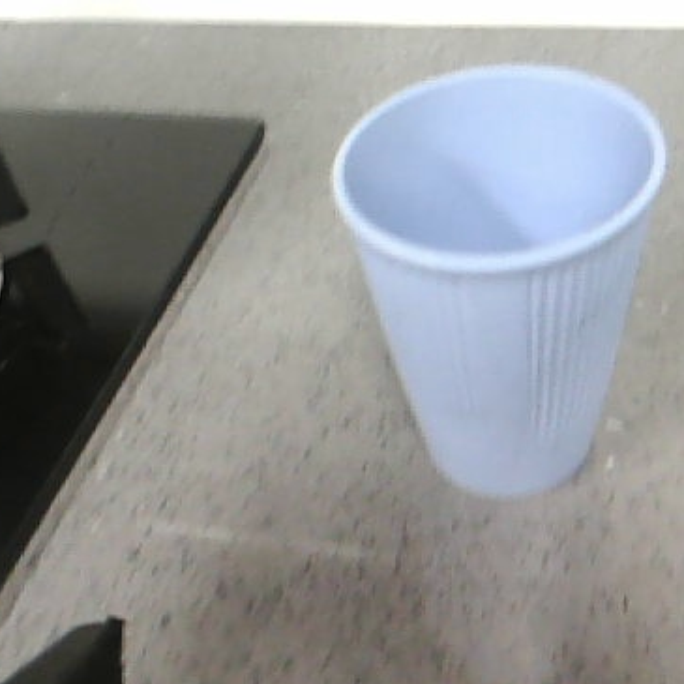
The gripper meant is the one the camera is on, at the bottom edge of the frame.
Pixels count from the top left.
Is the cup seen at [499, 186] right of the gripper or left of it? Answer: right
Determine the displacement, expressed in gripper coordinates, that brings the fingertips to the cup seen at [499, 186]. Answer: right 0.9 in, up 1.7 in and forward 7.1 in
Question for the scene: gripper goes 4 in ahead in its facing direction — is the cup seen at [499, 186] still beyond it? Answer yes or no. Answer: yes
